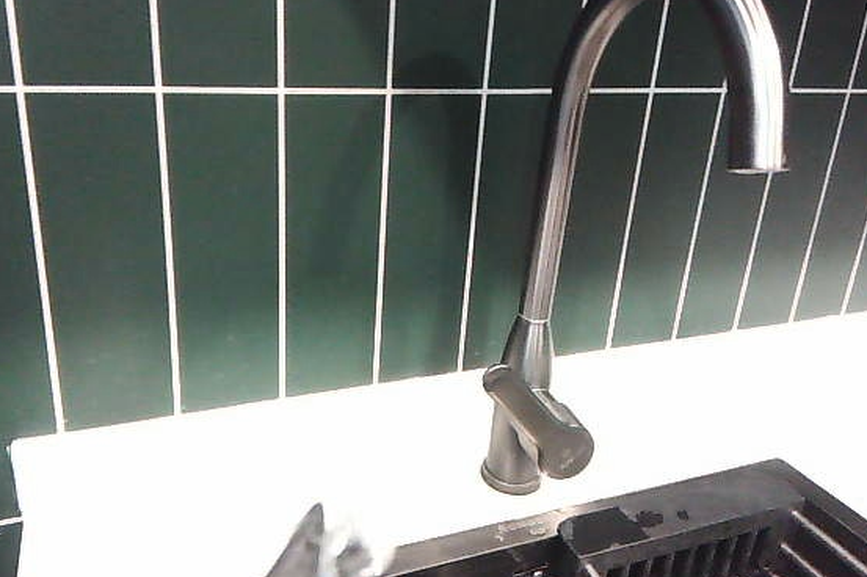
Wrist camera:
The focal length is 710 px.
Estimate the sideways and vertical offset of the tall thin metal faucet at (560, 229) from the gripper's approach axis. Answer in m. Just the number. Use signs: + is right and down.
+0.116, +0.148
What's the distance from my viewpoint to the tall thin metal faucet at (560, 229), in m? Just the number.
0.492
